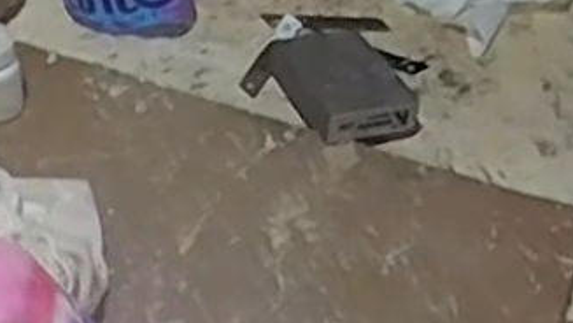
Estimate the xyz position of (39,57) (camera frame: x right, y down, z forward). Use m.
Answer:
(-0.188, -0.079, 0.830)

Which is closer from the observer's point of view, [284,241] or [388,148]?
[284,241]

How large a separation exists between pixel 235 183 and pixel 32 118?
16.0cm

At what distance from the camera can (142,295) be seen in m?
0.669

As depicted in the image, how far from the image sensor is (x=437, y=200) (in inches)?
28.77

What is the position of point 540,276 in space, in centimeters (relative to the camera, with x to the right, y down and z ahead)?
(15.4, 7.0, 69.9)

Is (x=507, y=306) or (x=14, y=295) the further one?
(x=507, y=306)

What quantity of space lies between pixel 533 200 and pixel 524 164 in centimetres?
6.3

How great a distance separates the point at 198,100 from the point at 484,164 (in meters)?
0.207

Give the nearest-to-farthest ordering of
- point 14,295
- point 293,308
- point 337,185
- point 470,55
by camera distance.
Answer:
point 14,295 < point 293,308 < point 337,185 < point 470,55

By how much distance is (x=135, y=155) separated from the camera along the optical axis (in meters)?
0.762

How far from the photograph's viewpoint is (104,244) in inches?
27.43

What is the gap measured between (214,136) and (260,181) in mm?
53

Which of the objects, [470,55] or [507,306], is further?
[470,55]

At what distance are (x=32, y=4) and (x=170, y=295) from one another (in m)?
0.346

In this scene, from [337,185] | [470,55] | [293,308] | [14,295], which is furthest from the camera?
[470,55]

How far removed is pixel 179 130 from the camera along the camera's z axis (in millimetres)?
777

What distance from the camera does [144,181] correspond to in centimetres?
74.3

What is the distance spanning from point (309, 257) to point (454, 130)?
0.184 m

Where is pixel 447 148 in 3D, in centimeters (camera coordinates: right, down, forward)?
(11.5, -1.0, 81.0)

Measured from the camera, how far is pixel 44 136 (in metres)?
0.773

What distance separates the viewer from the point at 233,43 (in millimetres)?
870

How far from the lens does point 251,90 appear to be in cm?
84.0
